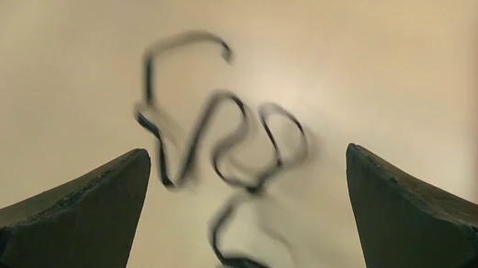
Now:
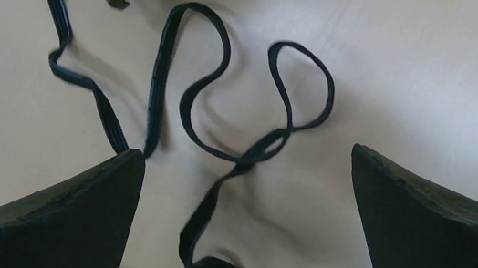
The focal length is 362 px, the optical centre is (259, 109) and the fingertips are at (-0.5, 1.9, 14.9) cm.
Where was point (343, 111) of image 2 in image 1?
[315, 149]
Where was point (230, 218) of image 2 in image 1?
[246, 232]
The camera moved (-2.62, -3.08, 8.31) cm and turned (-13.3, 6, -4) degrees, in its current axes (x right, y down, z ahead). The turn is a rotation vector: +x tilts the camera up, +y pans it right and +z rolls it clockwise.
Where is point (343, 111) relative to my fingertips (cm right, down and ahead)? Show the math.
Same point in image 1: (315, 149)
Lens distortion: small
Without the rotation = (315, 149) rotated by (13.3, -6, 4) degrees = (277, 67)
Disparity in x = 277 - 343 = -66 px
Pixels from centre = 277 - 259 = 18 px
Depth = (focal length · move right - pixels from centre · move ahead) / disparity = (362 · (-2.62) - 18 · 8.31) / (-66) = (-948.44 - 149.58) / (-66) = -1098.02 / (-66) = 16.6 cm
Right of the camera = (x - centre x) · depth / focal length = (343 - 259) · 16.6 / 362 = 3.9 cm
Down from the camera = (y - centre y) · depth / focal length = (111 - 109) · 16.6 / 362 = 0.1 cm
From the fingertips = (right, down, depth) - fingertips = (3.9, 0.1, 16.6) - (-0.5, 1.9, 14.9) = (4.4, -1.8, 1.7) cm
Would closing now pinch that exact spot? no
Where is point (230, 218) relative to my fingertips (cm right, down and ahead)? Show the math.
Same point in image 1: (246, 232)
Lens distortion: small
Without the rotation = (246, 232) rotated by (13.3, -6, 4) degrees = (204, 142)
Disparity in y = 142 - 218 = -76 px
Pixels from centre = 142 - 109 = 33 px
Depth = (focal length · move down - pixels from centre · move ahead) / disparity = (362 · (-3.08) - 33 · 8.31) / (-76) = (-1114.96 - 274.23) / (-76) = -1389.19 / (-76) = 18.3 cm
Right of the camera = (x - centre x) · depth / focal length = (230 - 259) · 18.3 / 362 = -1.5 cm
Down from the camera = (y - centre y) · depth / focal length = (218 - 109) · 18.3 / 362 = 5.5 cm
From the fingertips = (right, down, depth) - fingertips = (-1.5, 5.5, 18.3) - (-0.5, 1.9, 14.9) = (-1.0, 3.6, 3.4) cm
Would closing now pinch that exact spot? no
